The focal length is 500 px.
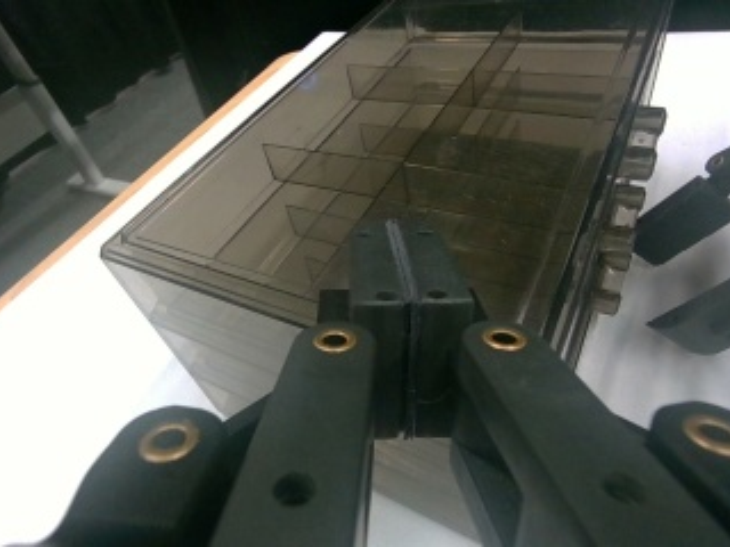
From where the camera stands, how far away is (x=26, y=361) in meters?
0.267

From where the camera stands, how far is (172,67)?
2567mm

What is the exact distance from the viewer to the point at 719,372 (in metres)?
0.197

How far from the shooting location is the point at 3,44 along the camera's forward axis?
4.505 ft

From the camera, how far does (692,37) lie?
1.267ft

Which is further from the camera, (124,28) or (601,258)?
(124,28)

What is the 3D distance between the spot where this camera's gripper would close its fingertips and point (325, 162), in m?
0.105

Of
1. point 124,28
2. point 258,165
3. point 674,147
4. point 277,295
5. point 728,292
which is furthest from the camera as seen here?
point 124,28

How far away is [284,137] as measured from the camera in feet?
0.701

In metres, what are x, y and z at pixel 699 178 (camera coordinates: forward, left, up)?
(0.206, -0.139, 0.039)

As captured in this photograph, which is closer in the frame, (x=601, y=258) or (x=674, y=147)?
(x=601, y=258)

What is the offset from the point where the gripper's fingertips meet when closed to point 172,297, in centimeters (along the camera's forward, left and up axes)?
(3.2, 6.5, -0.5)

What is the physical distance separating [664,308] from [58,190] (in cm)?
206.5

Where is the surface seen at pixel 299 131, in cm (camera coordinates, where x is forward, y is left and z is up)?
(22.1, 2.9, 6.4)

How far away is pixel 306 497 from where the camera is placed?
0.050 metres

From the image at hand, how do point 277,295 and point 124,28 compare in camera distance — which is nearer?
point 277,295

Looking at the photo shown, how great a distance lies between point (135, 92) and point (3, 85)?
714mm

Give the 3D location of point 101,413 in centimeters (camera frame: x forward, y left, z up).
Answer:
(23.4, 12.6, -6.7)

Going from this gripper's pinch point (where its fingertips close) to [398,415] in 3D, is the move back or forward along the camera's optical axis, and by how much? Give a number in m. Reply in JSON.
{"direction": "back", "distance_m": 0.023}

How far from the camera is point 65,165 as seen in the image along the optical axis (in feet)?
6.406

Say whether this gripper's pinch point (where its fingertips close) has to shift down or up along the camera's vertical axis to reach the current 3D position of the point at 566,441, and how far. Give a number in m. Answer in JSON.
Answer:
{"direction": "down", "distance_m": 0.017}

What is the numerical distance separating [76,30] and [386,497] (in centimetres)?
252.5

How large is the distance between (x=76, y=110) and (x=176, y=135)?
54.0 centimetres

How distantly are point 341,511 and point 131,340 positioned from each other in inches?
9.87

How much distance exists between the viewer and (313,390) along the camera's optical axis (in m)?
0.064

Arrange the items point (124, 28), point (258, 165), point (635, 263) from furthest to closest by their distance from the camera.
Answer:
point (124, 28) > point (635, 263) > point (258, 165)

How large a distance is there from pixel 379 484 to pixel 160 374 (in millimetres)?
129
